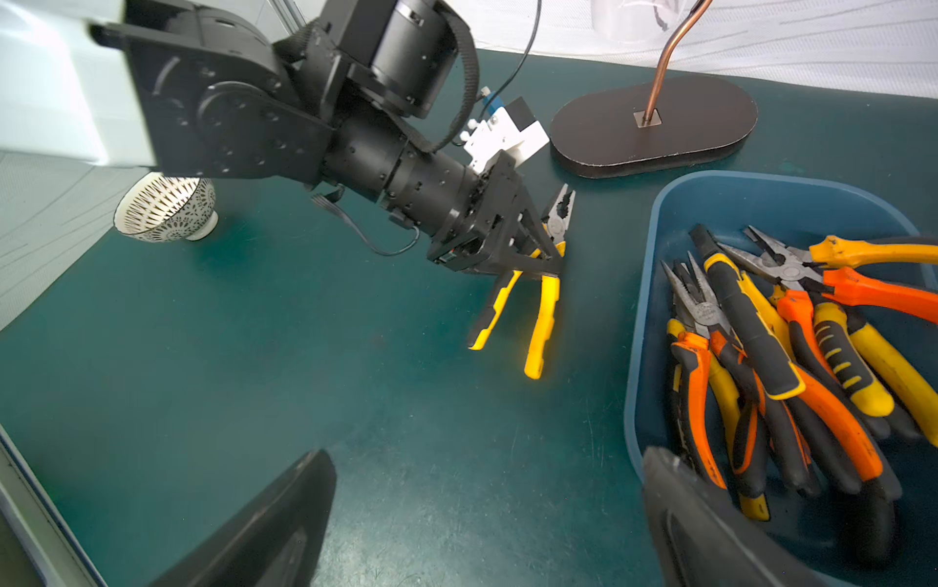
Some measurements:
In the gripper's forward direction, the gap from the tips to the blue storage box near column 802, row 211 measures 21 cm.
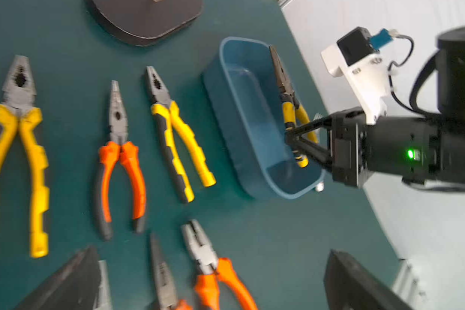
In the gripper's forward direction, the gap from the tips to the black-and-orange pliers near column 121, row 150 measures 17 cm.
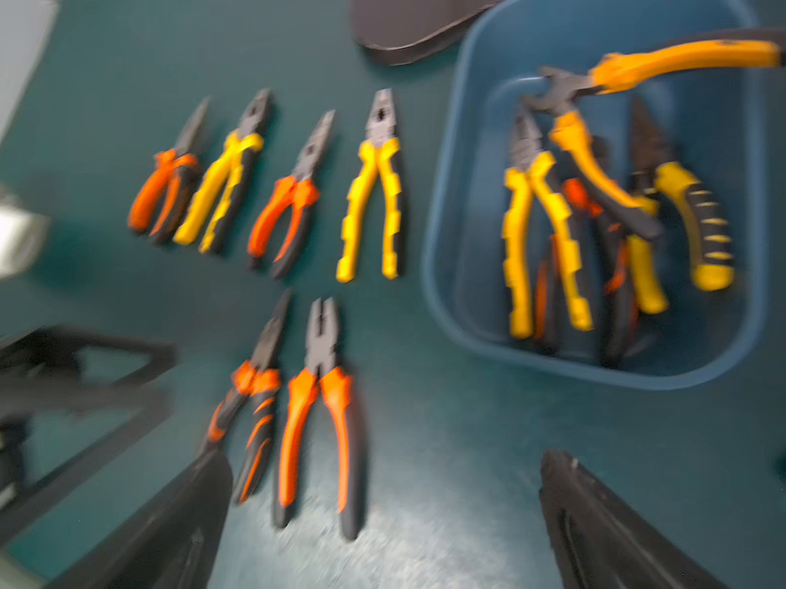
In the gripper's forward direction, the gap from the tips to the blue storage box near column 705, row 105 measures 19 cm.
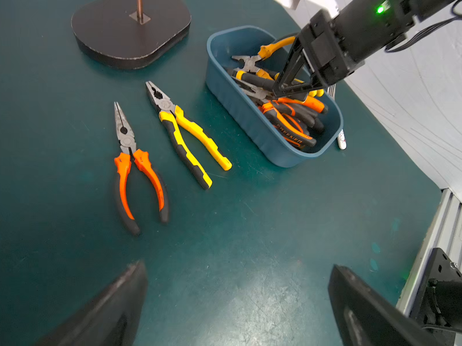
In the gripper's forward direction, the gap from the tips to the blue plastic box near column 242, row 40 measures 36 cm.
